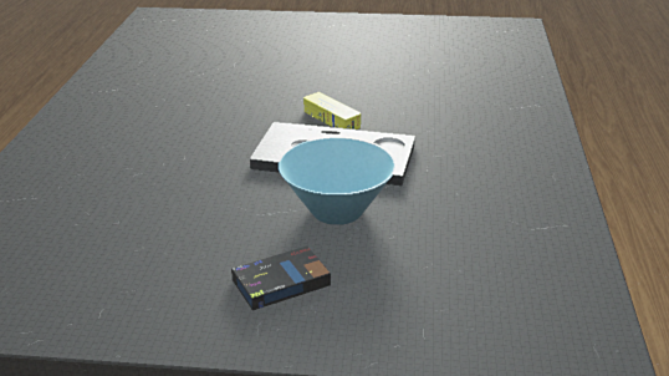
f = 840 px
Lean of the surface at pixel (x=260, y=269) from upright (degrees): 90
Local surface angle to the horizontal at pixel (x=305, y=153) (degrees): 61
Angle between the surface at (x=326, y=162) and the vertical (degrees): 30
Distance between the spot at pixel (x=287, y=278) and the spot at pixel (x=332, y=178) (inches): 7.6
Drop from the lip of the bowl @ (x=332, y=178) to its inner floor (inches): 2.3
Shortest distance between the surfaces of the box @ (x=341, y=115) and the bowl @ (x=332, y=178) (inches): 5.2
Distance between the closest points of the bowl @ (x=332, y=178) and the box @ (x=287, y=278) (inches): 2.0
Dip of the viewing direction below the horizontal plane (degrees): 31
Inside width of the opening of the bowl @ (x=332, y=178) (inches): 5.0
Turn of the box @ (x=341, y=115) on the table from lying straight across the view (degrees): 50
